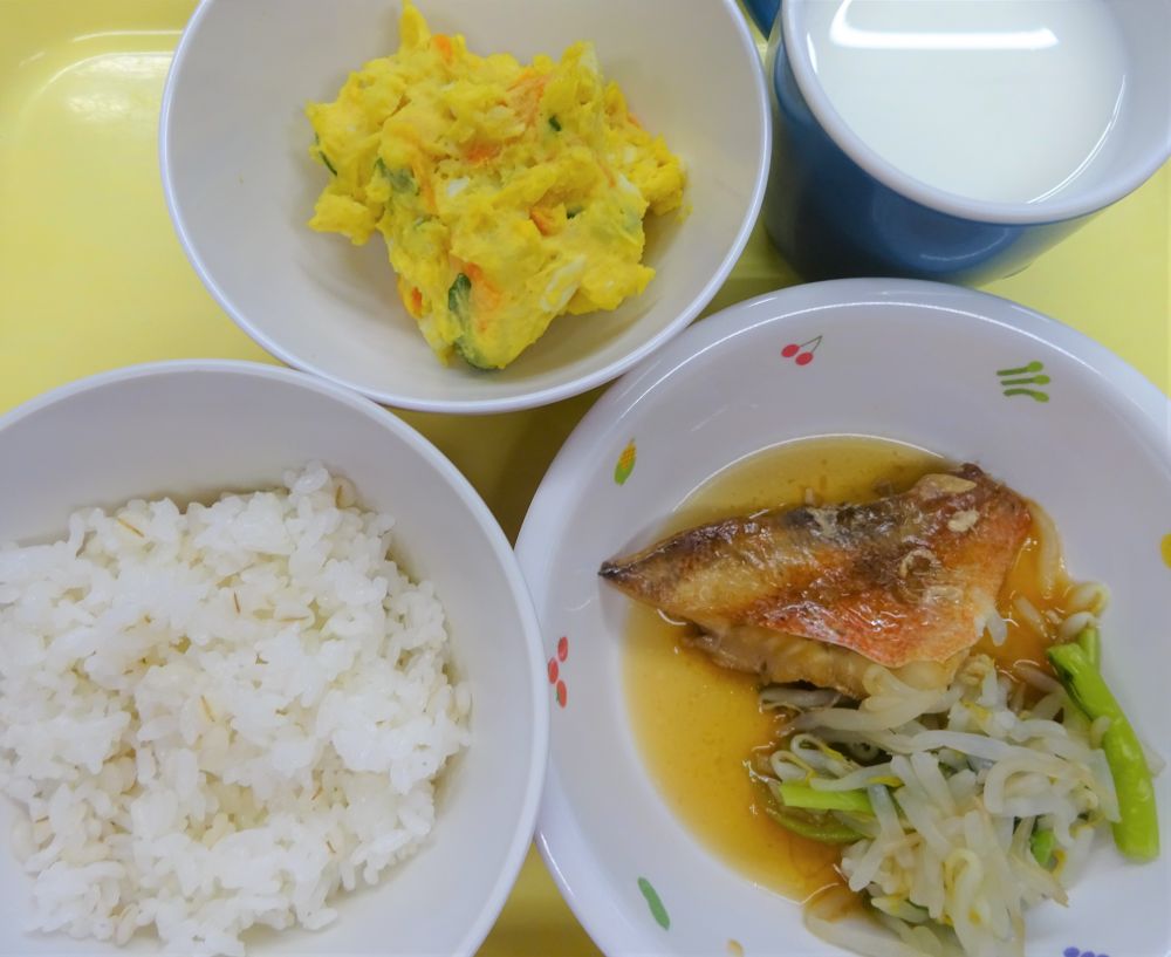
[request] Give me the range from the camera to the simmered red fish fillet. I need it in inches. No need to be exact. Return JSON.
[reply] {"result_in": 11}
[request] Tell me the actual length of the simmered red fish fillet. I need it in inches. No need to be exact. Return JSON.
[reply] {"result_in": 3}
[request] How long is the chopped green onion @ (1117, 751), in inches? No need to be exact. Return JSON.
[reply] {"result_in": 2}
